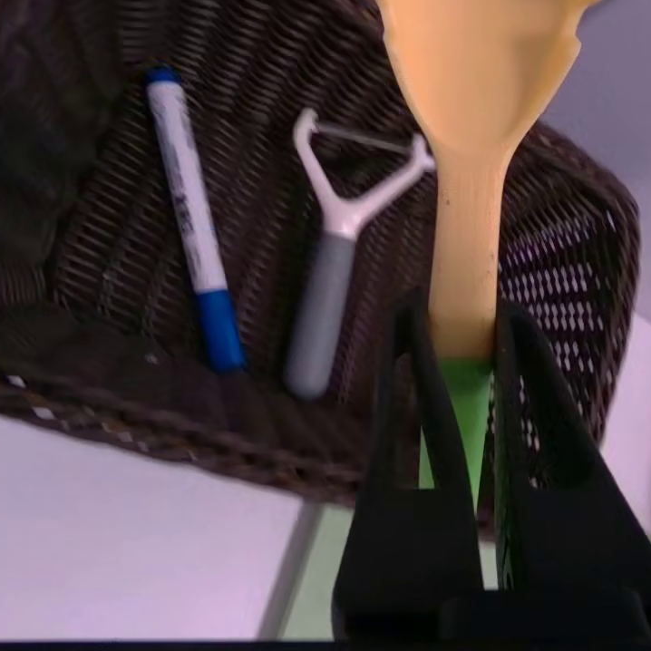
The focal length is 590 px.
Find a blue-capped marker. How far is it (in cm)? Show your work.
Pixel: (193, 208)
Endpoints: (160, 69), (230, 370)
Apparent span = sqrt((230 - 160)^2 + (370 - 69)^2) = 309 px
Real span ≈ 15.1 cm
Distance = focal length * real span / apparent span = 590 * 15.1 / 309 = 28.8 cm
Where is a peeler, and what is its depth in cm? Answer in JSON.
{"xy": [326, 278], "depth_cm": 30.0}
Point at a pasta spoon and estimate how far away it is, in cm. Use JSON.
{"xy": [469, 208], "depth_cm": 11.5}
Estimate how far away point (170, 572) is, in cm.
28.5
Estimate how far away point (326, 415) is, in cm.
30.4
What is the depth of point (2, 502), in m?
0.256
